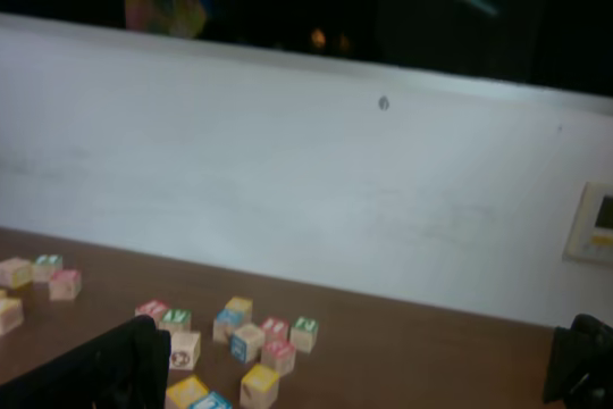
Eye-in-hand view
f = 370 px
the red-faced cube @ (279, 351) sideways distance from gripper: Left by 0.074 m.
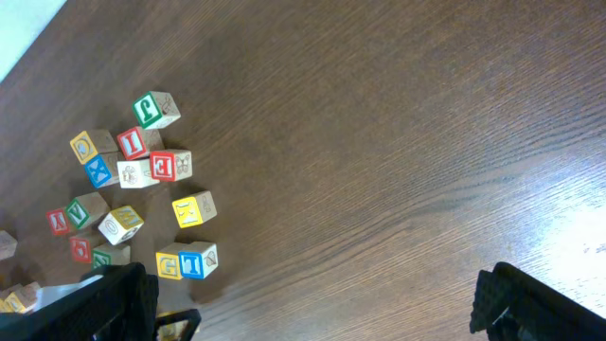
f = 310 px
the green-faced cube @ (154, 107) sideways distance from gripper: Left by 0.151 m.
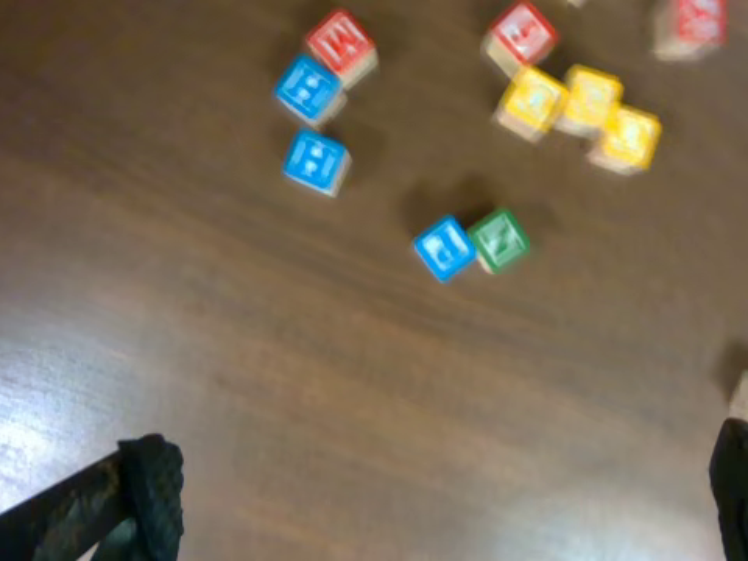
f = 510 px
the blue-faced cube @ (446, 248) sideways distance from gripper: Right by 0.010 m.
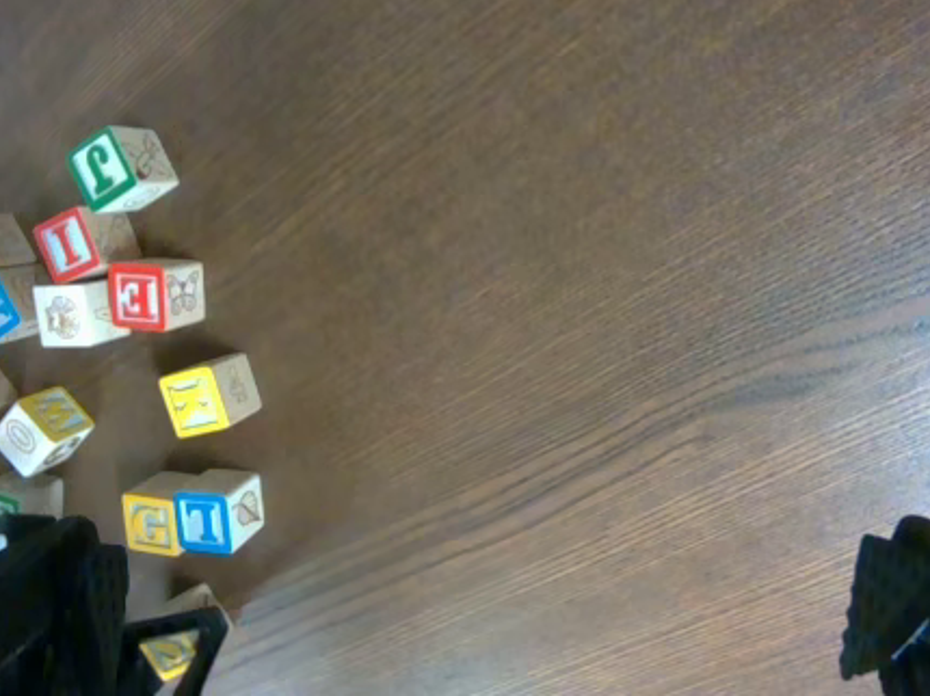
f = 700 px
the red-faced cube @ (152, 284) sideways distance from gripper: Left by 0.139 m.
